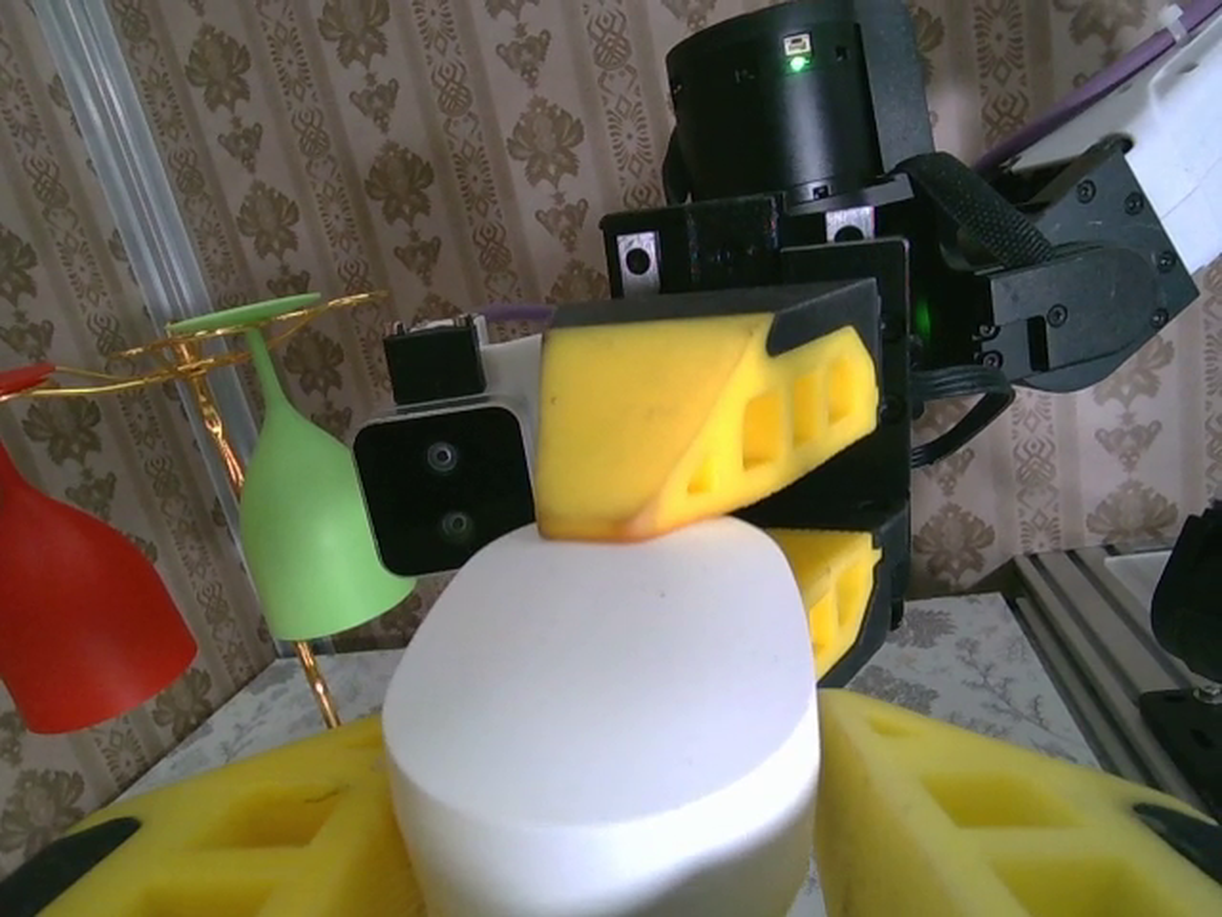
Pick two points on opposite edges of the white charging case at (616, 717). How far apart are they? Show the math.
Physical size ≈ 3.7 cm
Opposite edges: (384, 717), (816, 717)
Size in the image = 816 - 384 = 432 px
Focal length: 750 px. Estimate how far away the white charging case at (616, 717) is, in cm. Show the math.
Distance from the camera = focal length × physical size / size in the image = 750 × 3.7 / 432 = 6.4 cm
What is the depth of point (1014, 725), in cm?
45.1
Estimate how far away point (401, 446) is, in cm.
18.1
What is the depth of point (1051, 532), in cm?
63.5
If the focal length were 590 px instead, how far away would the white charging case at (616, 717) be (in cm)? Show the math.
Distance from the camera = focal length × physical size / size in the image = 590 × 3.7 / 432 = 5.1 cm
